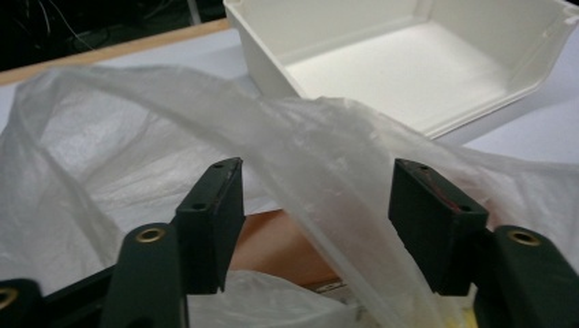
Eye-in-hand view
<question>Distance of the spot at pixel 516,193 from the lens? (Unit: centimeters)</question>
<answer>25.3 cm or so.</answer>
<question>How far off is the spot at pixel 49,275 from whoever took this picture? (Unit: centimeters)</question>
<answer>Its depth is about 21.7 cm.</answer>
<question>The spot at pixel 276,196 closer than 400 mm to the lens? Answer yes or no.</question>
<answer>yes</answer>
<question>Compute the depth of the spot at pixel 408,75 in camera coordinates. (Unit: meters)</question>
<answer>Depth: 0.351 m.</answer>
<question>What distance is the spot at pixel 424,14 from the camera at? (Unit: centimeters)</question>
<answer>Around 41.6 cm.</answer>
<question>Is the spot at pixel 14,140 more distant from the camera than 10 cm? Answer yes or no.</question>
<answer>yes</answer>
